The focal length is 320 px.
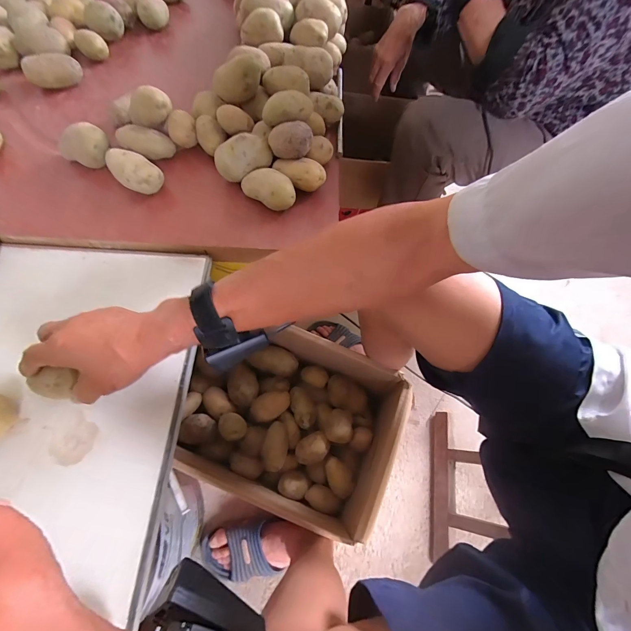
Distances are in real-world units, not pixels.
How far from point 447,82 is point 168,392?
1.061 meters

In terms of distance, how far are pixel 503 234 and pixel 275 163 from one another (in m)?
0.379

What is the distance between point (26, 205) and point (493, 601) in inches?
29.34

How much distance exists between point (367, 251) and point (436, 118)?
423 millimetres

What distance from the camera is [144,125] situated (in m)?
0.491

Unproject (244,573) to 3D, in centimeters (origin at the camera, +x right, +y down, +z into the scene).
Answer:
(-13.2, 48.3, 59.6)

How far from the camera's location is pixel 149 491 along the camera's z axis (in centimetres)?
34.4

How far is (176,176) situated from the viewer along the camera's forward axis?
50.2 centimetres

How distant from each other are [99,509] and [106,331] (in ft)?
0.632

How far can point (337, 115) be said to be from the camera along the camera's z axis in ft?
1.812

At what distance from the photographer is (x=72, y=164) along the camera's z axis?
19.44 inches

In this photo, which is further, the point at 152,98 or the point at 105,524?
the point at 152,98

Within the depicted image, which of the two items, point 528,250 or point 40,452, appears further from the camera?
point 40,452

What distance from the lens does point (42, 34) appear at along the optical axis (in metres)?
0.571

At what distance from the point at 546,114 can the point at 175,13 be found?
79.8 centimetres

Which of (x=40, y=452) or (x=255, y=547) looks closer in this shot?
(x=40, y=452)

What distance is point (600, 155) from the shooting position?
17.0 cm

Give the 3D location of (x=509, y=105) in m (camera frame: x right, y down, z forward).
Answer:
(0.311, -0.337, 0.511)

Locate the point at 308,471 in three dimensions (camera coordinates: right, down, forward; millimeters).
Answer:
(-14, 307, 628)

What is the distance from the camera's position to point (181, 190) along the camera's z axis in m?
0.488

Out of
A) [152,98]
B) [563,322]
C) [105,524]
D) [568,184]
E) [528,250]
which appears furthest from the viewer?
[152,98]

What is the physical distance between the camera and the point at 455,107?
0.543m

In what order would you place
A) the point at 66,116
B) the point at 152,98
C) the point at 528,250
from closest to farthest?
1. the point at 528,250
2. the point at 152,98
3. the point at 66,116
